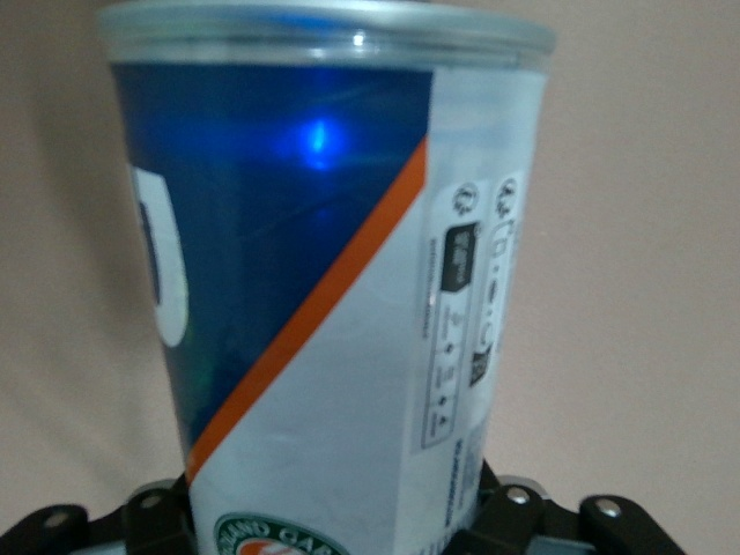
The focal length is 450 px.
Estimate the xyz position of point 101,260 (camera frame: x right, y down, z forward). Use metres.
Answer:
(-0.097, -0.007, 0.159)

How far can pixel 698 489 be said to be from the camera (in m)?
0.216

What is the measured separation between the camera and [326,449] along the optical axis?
0.074 meters

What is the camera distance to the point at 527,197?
0.162 metres

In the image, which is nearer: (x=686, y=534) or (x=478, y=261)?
(x=478, y=261)

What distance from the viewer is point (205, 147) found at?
6.1 centimetres

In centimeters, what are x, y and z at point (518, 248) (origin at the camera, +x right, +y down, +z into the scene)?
(5.5, -1.2, 16.8)

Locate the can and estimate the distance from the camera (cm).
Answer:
(324,288), 6.5 cm

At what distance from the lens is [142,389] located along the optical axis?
17.6 cm

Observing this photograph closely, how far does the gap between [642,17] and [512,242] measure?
0.363ft

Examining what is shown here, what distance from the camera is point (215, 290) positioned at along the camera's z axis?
0.221 feet

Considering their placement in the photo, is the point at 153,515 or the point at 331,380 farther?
the point at 153,515

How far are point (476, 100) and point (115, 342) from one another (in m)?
0.162

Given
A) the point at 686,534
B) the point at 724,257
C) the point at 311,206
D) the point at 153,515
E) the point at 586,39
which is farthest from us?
the point at 686,534

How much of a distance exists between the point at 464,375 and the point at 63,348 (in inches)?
6.26

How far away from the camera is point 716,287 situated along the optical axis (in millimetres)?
179

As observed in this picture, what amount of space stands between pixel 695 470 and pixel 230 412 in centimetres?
23.5

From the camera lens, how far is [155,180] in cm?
6.7
